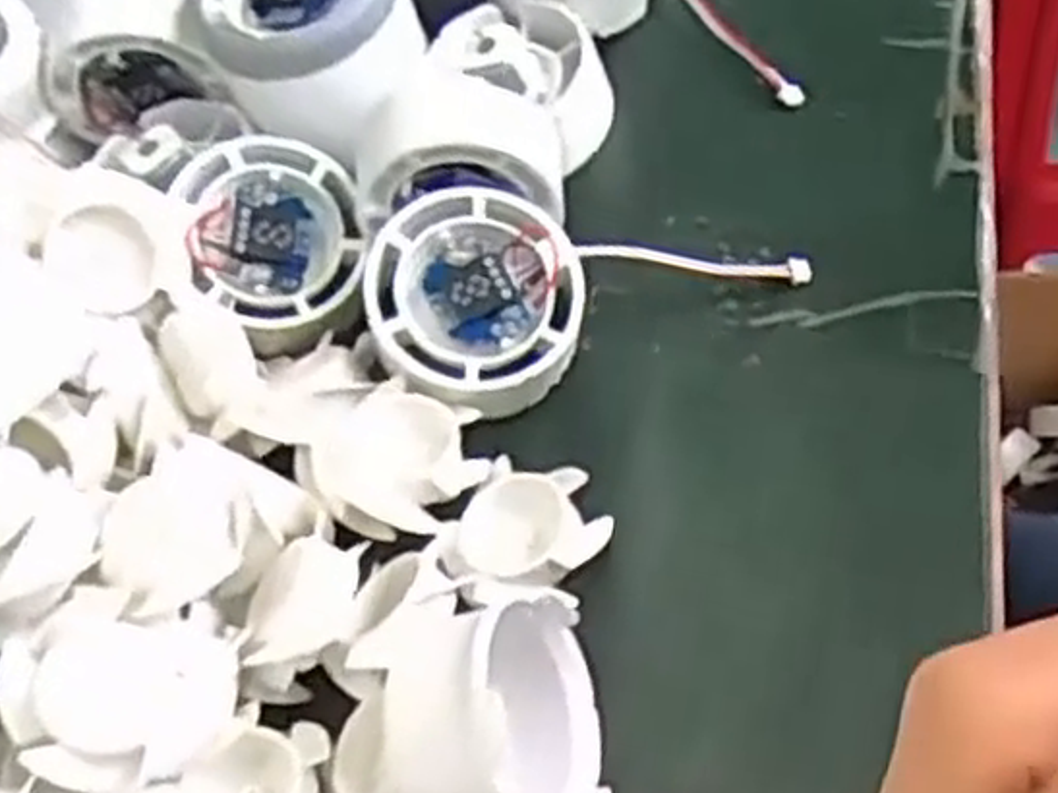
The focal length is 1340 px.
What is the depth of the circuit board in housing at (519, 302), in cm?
34.2
